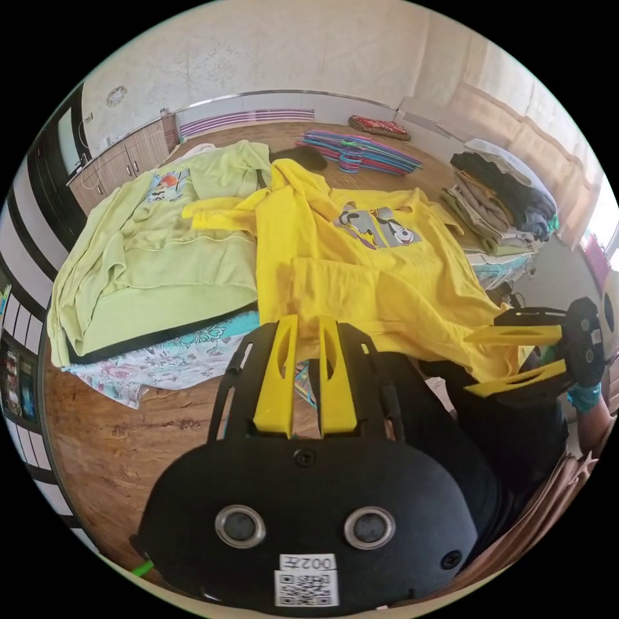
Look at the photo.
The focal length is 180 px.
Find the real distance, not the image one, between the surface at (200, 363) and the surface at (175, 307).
roughly 17.7 cm

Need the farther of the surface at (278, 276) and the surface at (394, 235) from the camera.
the surface at (394, 235)

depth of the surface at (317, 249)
roughly 25.5 cm

